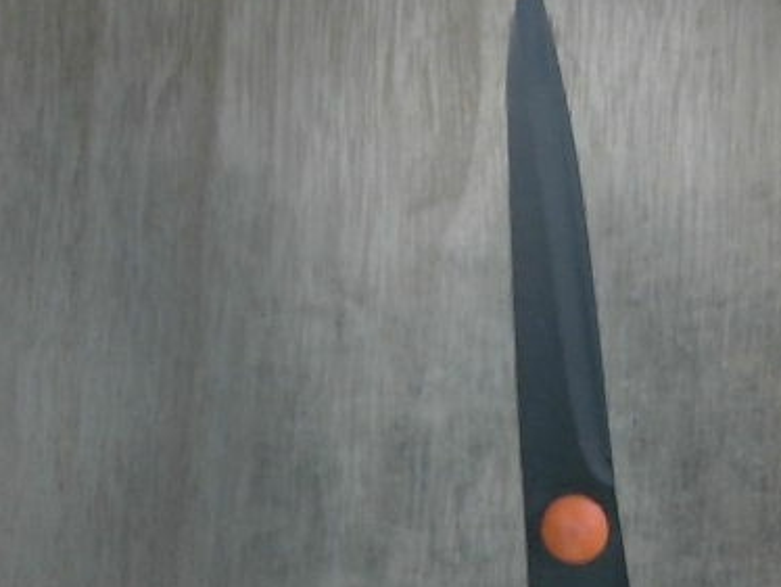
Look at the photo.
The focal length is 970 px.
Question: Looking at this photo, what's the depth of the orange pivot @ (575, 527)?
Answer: roughly 5.8 inches

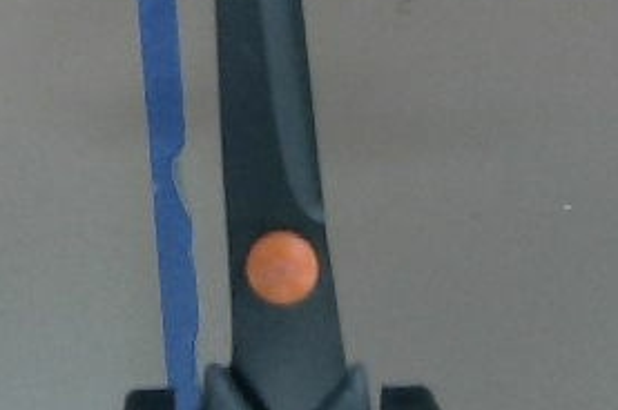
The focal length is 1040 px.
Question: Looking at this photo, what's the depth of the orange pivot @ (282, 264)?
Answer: roughly 5.8 inches

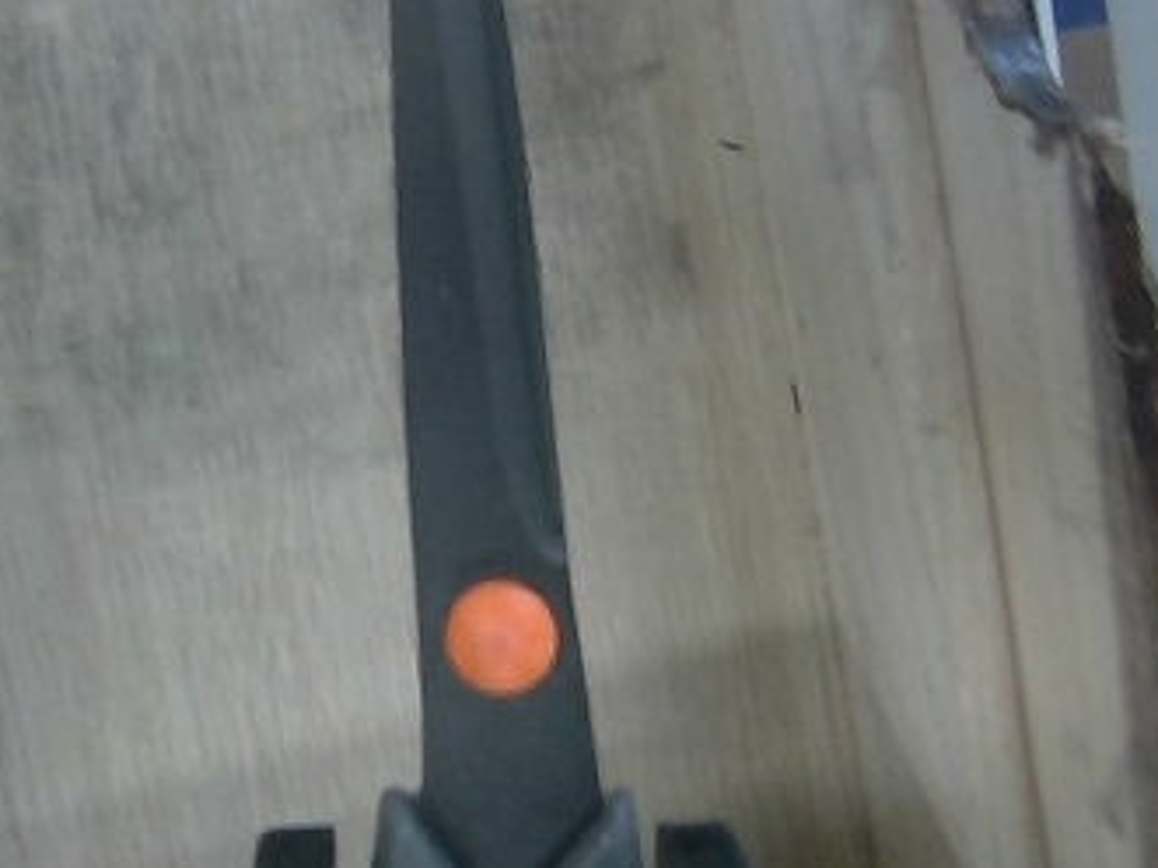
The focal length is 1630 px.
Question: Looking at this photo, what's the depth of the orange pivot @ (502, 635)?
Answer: roughly 5.9 inches

